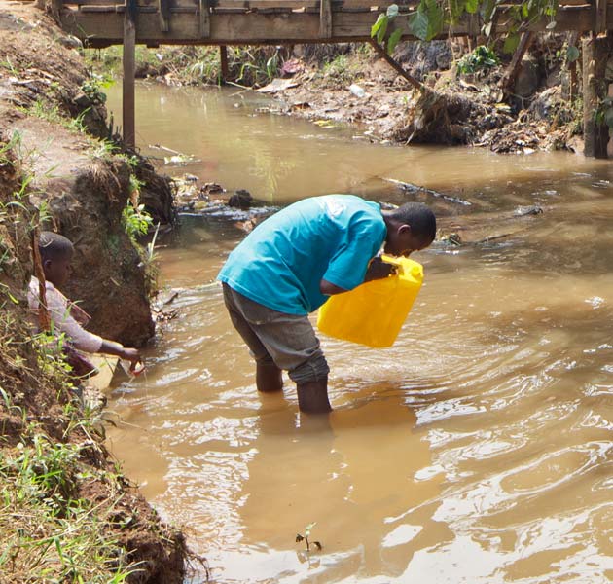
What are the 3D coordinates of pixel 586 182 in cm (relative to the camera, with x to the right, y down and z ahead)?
(328, -128, 1066)

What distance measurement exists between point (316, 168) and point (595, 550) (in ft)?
30.6

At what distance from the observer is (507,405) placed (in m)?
4.53

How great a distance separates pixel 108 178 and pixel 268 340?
1.71 meters

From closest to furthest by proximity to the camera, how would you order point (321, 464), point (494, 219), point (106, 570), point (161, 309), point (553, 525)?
point (106, 570)
point (553, 525)
point (321, 464)
point (161, 309)
point (494, 219)

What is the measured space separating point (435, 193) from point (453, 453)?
21.7 ft

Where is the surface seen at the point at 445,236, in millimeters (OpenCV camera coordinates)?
(1268, -512, 8305)

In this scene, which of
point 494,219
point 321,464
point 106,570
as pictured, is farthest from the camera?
point 494,219

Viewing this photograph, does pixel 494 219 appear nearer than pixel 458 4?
No

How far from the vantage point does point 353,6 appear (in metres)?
10.2

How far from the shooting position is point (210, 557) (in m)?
3.22

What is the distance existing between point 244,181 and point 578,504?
27.5ft

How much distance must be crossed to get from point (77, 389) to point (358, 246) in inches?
51.4

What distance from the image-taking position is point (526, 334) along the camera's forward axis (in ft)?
18.3

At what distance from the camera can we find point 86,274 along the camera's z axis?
17.1 ft

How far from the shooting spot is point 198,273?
7.32 m

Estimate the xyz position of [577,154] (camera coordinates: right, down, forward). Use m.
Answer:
(3.80, -1.93, 12.74)

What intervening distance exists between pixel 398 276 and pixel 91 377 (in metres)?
1.61

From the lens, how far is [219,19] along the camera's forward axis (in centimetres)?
1006

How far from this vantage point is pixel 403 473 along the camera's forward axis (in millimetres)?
3885

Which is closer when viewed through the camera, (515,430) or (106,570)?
(106,570)

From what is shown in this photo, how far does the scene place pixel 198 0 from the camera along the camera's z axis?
988cm
